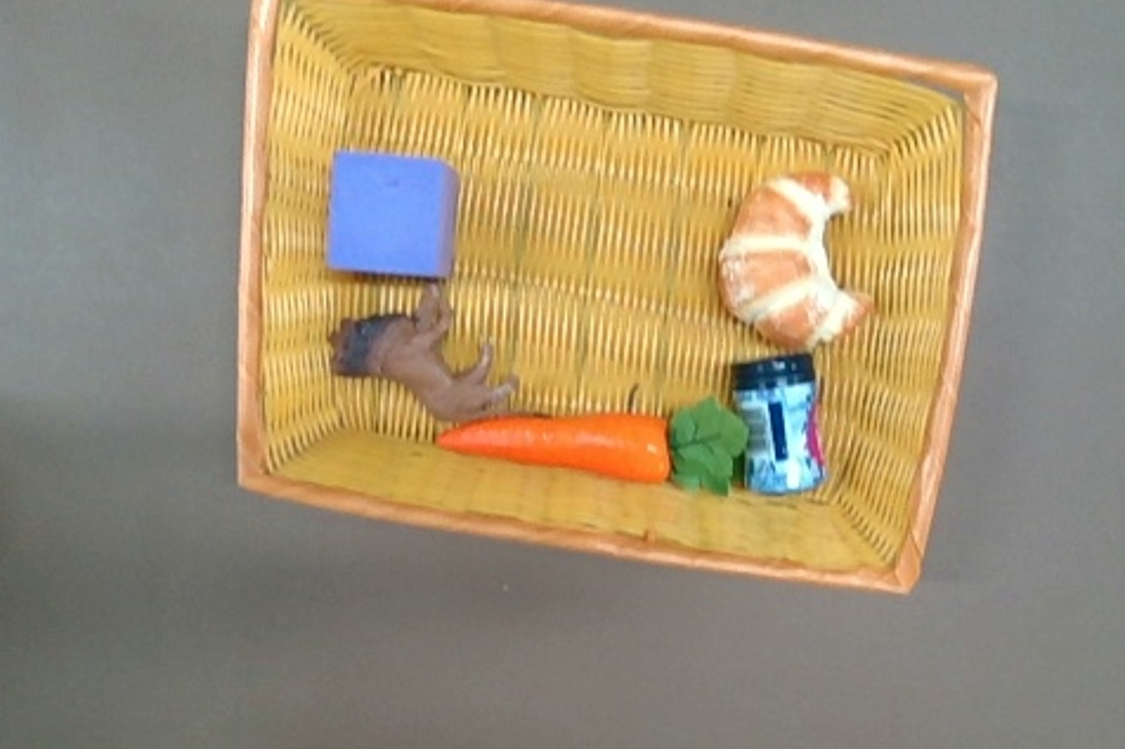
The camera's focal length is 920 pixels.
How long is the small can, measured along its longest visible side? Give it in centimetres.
7.8 cm
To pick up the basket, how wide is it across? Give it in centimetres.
39.2 cm
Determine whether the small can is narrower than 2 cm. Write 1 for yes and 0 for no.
0
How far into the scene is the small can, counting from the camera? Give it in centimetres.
51.9 cm
